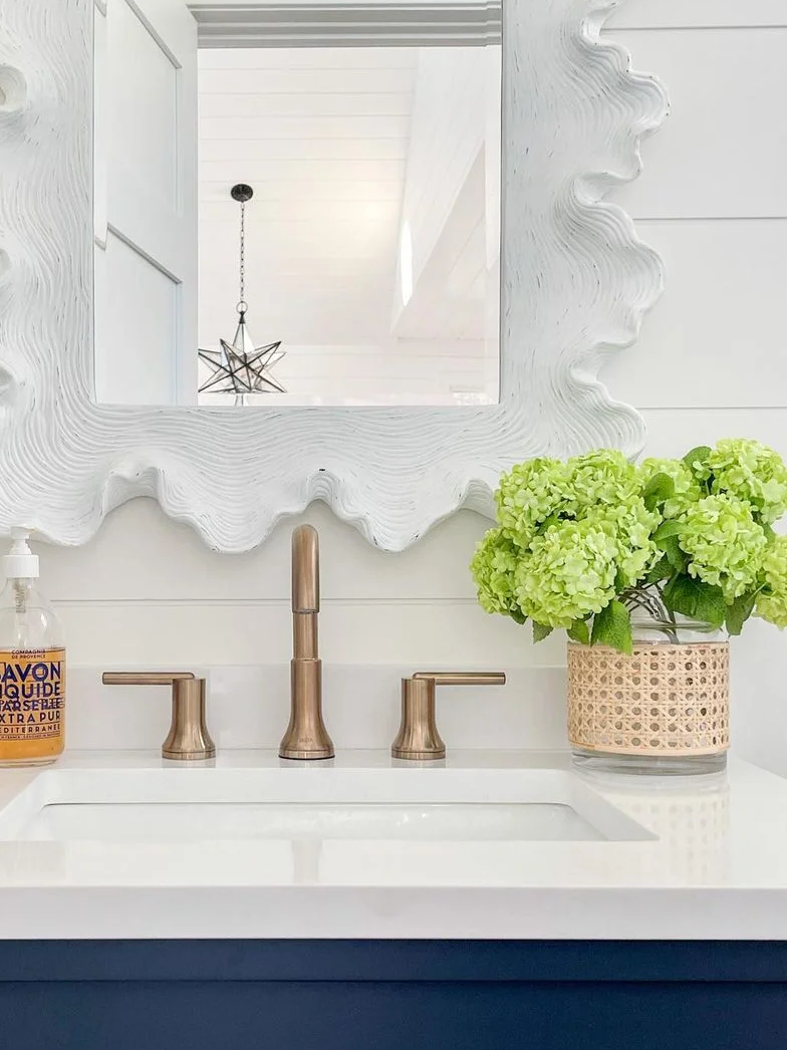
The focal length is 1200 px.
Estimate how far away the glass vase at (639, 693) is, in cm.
112.7
